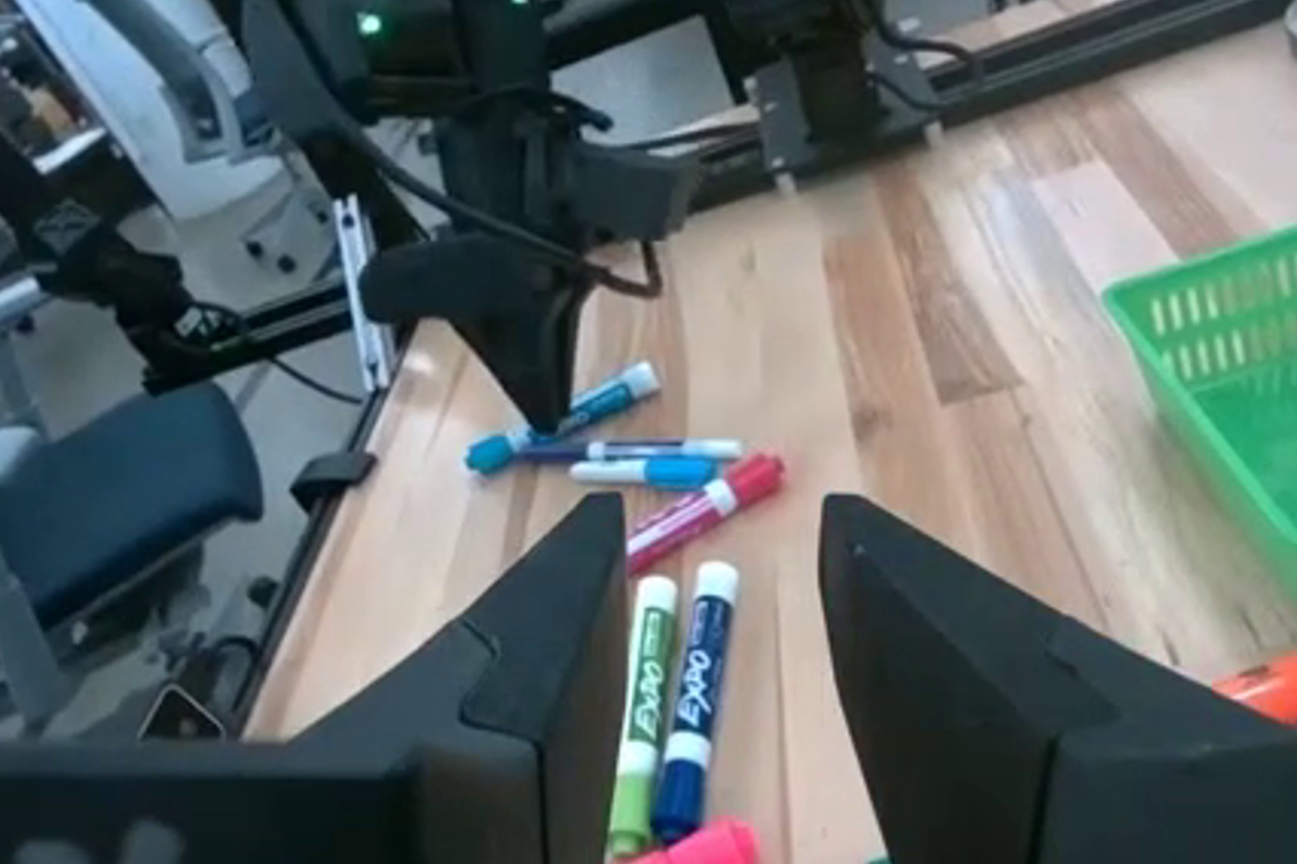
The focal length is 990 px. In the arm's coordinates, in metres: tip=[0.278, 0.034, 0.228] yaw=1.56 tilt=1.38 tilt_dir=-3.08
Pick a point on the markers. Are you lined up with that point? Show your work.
Markers: pixel (602, 453)
Spot straight below the gripper: below the picture
Offset right in the picture: about -0.114 m
Offset up in the picture: about 0.344 m
Picture right, in the arm's axes = (cos(yaw), sin(yaw)) = (cos(1.56), sin(1.56)) = (0.011, 1.000)
Picture up, in the arm's axes = (-sin(yaw), cos(yaw)) = (-1.000, 0.011)
Move = offset right * picture right + offset up * picture up = -0.114 * (0.011, 1.000) + 0.344 * (-1.000, 0.011) = (-0.345, -0.110) m
Goal = tip + move = (0.278, 0.034) + (-0.345, -0.110) = (-0.067, -0.076) m
Distance to move = sqrt((-0.345)^2 + (-0.110)^2) = 0.362 m
Lined up (within 0.02 m)? 0.362 >= 0.02, so no
